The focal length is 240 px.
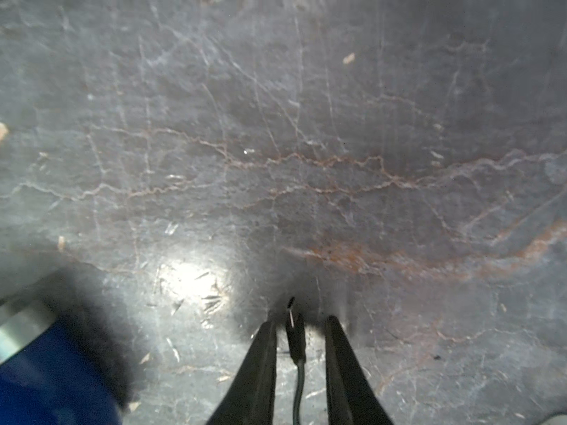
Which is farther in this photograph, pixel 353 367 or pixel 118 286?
pixel 118 286

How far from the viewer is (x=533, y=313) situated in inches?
3.82

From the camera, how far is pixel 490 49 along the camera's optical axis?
0.075 metres

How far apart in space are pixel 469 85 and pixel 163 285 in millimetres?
134

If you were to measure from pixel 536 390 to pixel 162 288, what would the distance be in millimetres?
173

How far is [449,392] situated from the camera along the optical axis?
0.351 ft

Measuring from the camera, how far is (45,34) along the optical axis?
0.267 ft

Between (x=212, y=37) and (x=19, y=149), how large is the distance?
3.08 inches

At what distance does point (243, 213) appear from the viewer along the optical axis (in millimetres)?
92

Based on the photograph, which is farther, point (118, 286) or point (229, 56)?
point (118, 286)

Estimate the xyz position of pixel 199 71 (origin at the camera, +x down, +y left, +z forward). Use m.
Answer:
(-0.045, 0.028, 0.082)

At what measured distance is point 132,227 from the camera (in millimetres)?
95

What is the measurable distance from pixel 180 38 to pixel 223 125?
29mm

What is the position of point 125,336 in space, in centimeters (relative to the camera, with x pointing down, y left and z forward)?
(4.8, 6.6, 10.6)

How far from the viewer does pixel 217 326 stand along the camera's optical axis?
10.3 cm

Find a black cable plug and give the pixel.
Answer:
(296, 344)

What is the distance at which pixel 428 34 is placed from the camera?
0.075m
